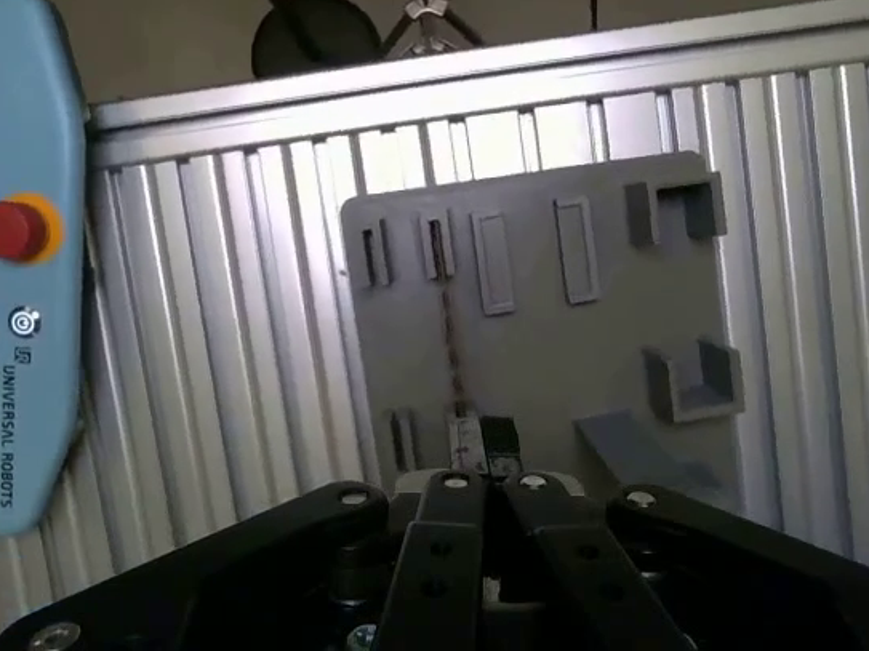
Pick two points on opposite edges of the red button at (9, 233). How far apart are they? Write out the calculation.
Physical size ≈ 2.7 cm
Endpoints: (5, 257), (16, 202)
Size in pixels = √((16 − 5)² + (257 − 202)²) = 56 px
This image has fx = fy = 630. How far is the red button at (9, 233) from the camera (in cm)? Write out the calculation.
Depth = focal length × physical size / size in pixels = 630 × 2.7 / 56 = 30.4 cm
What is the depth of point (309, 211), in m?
0.363
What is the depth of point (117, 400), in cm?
37.2
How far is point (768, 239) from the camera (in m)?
0.362
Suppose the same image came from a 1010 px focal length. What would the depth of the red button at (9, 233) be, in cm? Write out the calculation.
Depth = focal length × physical size / size in pixels = 1010 × 2.7 / 56 = 48.7 cm
